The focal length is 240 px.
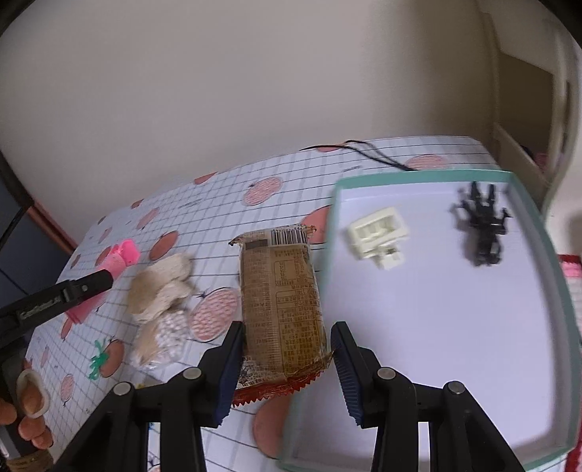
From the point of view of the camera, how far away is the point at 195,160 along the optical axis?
587 millimetres

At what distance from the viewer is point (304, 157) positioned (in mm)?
419

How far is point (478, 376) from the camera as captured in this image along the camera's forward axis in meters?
0.12

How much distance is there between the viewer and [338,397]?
150mm

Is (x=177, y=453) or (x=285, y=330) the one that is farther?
(x=285, y=330)

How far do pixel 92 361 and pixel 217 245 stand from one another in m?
0.30

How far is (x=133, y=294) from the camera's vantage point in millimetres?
243

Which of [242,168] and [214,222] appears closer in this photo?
[214,222]

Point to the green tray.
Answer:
[559,301]

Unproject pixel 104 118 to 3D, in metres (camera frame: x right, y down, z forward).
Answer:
(-0.549, -0.375, 0.510)

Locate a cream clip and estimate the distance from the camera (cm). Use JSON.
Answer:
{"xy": [379, 237], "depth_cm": 20.8}

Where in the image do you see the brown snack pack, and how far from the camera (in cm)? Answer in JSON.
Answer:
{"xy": [281, 301], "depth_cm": 11.0}

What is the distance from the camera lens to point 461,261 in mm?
185

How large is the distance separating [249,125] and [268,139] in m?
0.05

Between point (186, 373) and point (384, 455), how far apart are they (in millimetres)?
68

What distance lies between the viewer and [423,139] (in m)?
0.35

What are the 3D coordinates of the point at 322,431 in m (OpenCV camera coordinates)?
(0.024, 0.141, 0.135)

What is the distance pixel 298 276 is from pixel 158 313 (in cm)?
18.4

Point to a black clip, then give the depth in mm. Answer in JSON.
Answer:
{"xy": [482, 226], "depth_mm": 175}

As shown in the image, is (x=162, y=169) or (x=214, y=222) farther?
(x=162, y=169)

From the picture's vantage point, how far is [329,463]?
114mm
